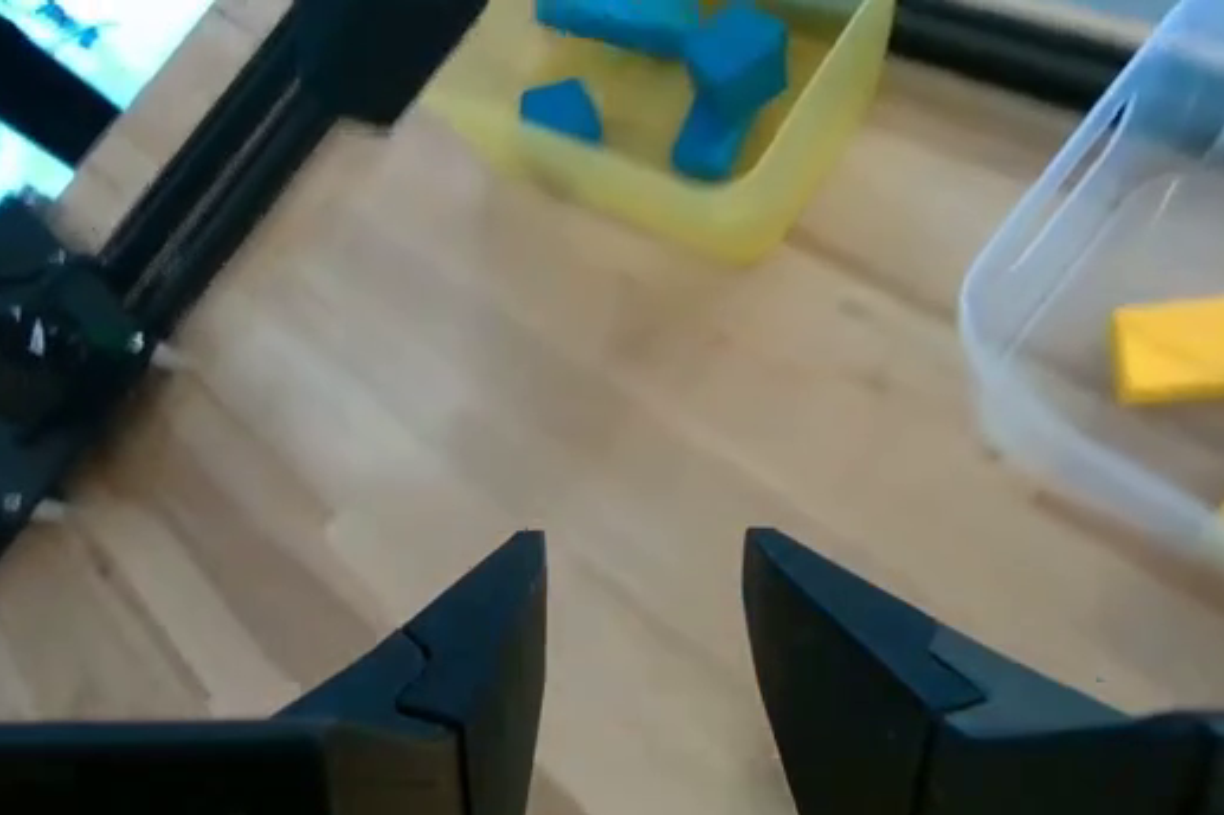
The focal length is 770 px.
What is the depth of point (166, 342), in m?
0.441
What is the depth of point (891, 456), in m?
0.281
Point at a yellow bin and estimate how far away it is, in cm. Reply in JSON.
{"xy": [725, 216], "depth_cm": 28.8}
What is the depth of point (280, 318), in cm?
41.7
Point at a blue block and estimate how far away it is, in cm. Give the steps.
Pixel: (557, 107)
Opposite edges: (526, 91), (597, 115)
Size in pixels = sqrt((597 - 526)**2 + (115 - 91)**2) = 75 px
Real size ~ 3.6 cm
Depth = focal length * real size / size in pixels = 770 * 3.6 / 75 = 37.0 cm
